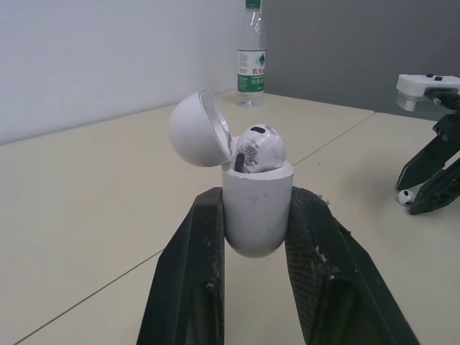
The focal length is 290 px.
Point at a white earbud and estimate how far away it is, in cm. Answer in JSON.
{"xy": [261, 150], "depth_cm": 7.3}
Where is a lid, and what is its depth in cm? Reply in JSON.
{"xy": [200, 138], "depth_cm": 7.3}
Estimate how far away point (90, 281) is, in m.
0.216
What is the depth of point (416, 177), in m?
0.292
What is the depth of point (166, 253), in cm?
6.6
